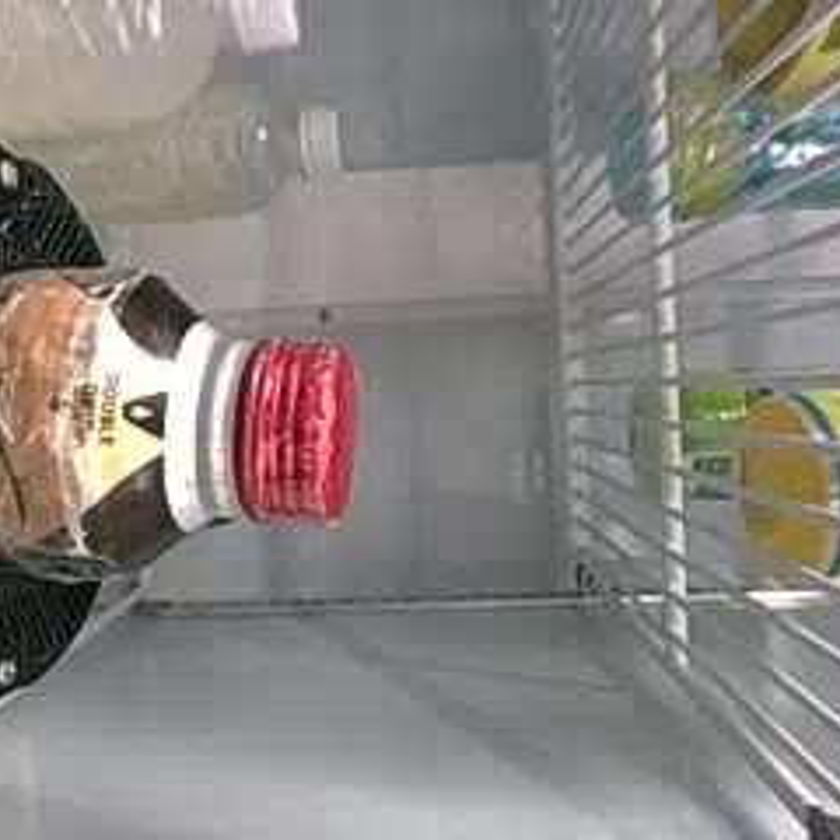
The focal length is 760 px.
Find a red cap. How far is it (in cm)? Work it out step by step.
Pixel: (302, 432)
Edge pixels: (294, 341), (294, 519)
Size in the image = 519 − 341 = 178 px
Real size ≈ 3.5 cm
Depth = focal length × real size / size in the image = 760 × 3.5 / 178 = 14.9 cm
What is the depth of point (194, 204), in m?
0.337
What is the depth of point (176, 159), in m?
0.324
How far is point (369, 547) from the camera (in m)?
0.495
